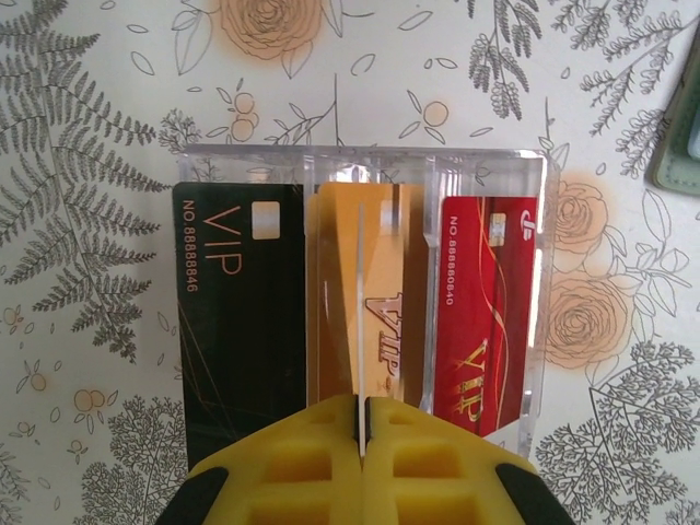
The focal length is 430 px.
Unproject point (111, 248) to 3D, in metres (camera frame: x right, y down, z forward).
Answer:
(-0.108, -0.006, 0.188)

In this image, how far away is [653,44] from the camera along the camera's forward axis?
0.151m

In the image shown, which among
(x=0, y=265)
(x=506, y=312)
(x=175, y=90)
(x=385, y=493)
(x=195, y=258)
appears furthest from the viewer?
(x=0, y=265)

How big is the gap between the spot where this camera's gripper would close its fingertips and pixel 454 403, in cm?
5.6

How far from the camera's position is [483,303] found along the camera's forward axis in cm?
14.1

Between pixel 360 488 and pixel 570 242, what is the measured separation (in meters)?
0.139

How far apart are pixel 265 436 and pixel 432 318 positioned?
69mm

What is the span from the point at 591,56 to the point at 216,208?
14.3 cm

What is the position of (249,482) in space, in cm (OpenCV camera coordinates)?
(-1.5, 3.2, 6.1)

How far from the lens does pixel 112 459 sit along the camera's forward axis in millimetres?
205

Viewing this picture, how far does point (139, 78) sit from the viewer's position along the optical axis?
175 mm

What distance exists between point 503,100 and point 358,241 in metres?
0.086

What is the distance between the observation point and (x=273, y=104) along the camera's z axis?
0.170 m

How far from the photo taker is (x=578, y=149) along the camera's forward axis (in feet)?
0.521

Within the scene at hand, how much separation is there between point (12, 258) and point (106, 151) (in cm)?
7.0

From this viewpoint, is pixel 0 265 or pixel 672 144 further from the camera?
pixel 0 265

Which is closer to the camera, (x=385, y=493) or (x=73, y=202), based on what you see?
(x=385, y=493)

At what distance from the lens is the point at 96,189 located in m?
0.185

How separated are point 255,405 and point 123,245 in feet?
0.353

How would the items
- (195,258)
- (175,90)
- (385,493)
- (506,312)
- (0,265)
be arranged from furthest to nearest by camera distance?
1. (0,265)
2. (175,90)
3. (506,312)
4. (195,258)
5. (385,493)

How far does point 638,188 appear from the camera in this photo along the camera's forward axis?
15.8cm

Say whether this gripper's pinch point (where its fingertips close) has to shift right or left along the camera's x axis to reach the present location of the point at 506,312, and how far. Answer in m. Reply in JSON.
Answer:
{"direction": "right", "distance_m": 0.052}

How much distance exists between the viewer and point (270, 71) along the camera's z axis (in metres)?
0.168

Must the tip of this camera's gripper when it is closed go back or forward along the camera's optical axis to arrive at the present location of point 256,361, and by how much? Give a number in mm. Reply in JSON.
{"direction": "forward", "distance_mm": 31}

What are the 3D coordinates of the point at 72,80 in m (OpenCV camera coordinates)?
(-0.119, -0.077, 0.179)

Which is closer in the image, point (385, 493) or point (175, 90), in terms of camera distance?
point (385, 493)

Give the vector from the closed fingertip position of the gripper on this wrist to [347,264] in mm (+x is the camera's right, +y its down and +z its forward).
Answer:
(-4, -34, 29)
